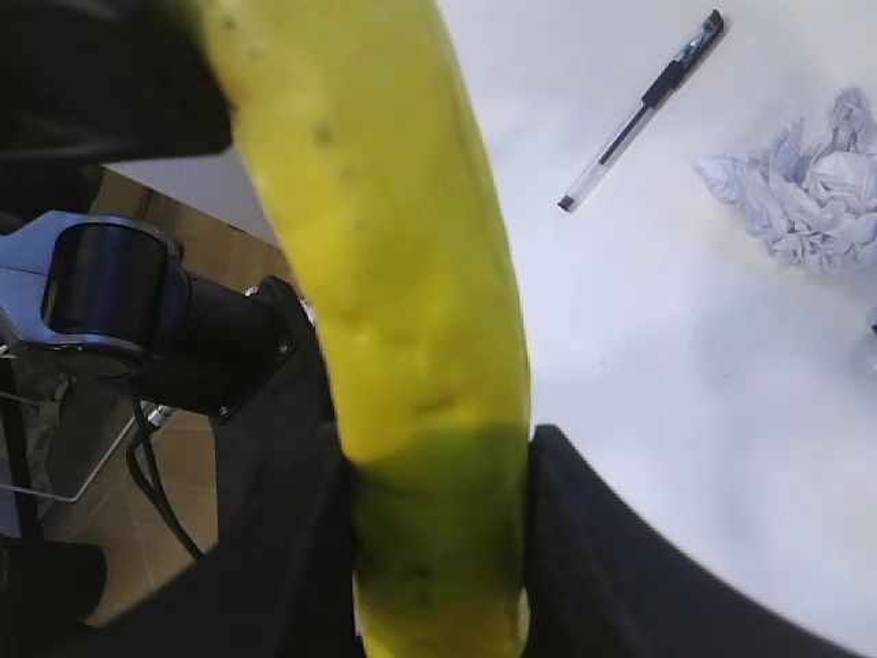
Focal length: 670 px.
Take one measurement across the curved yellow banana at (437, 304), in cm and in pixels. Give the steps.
True span ≈ 2.8 cm
Edges: (321, 337), (514, 283)
Span in pixels = sqrt((514 - 321)^2 + (337 - 283)^2) = 200 px
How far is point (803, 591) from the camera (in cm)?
31.3
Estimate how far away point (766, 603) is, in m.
0.320
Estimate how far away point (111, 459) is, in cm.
213.8
